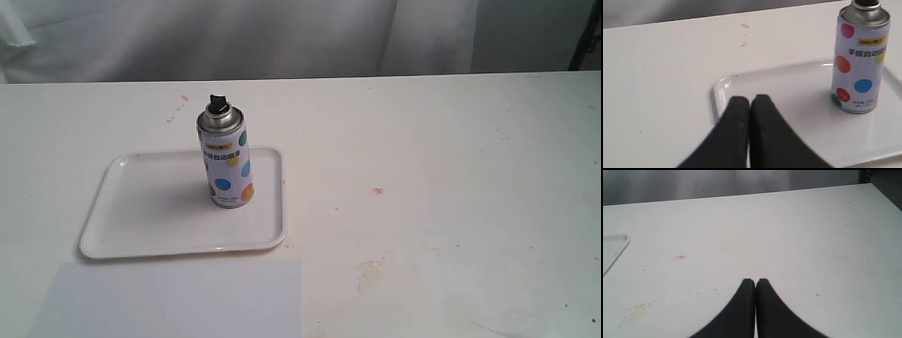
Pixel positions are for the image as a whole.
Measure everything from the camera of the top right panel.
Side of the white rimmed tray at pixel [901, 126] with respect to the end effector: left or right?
right
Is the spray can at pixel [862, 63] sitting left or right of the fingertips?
right
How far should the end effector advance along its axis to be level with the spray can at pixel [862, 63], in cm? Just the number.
29.7
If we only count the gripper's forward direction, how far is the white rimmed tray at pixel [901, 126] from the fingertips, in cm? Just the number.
28.6
